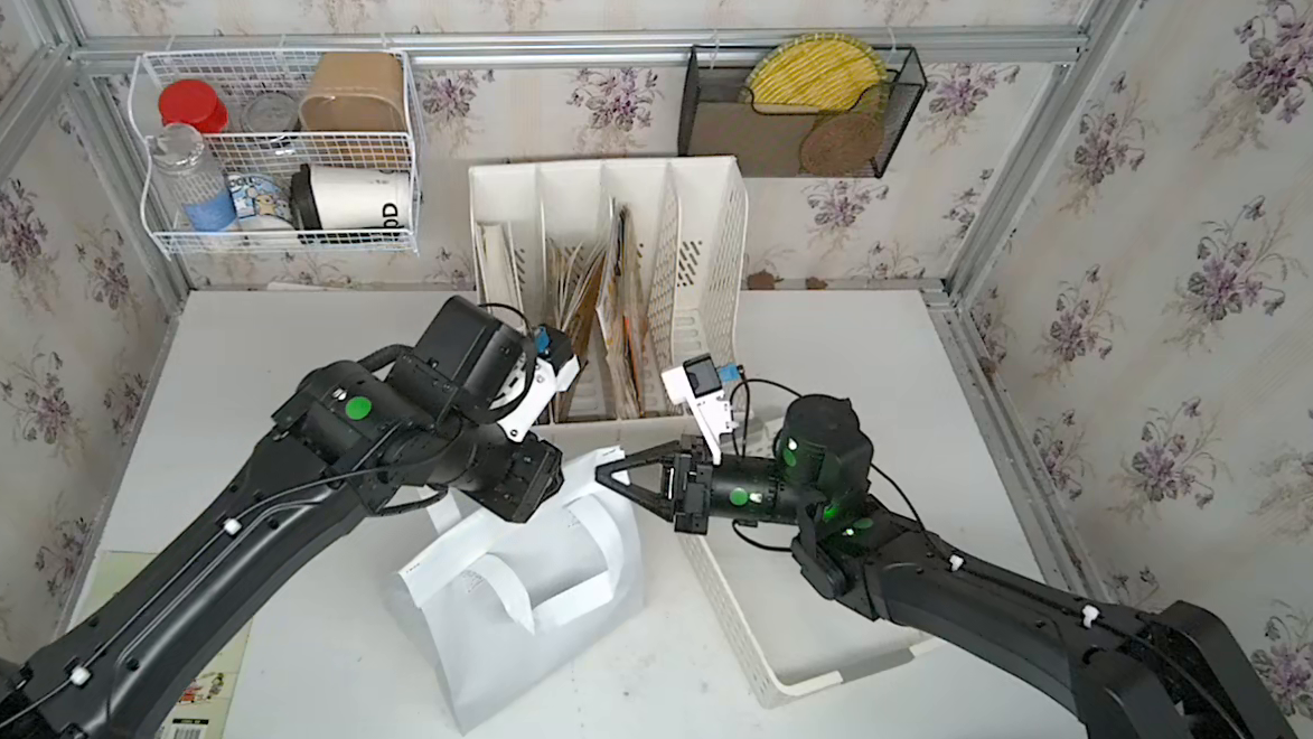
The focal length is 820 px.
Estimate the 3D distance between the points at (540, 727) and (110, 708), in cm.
52.5
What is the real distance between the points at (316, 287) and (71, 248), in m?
0.342
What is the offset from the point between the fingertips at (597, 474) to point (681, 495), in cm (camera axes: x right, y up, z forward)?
7.0, -1.4, -3.4
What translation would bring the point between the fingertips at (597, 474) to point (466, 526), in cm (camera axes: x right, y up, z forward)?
-11.3, -3.7, -5.4
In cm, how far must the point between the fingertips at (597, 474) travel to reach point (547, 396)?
13.2
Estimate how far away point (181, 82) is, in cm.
94.5
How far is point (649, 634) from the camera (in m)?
0.894
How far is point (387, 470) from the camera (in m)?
0.470
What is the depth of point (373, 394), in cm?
48.4
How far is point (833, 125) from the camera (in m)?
0.966
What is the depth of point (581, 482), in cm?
73.5
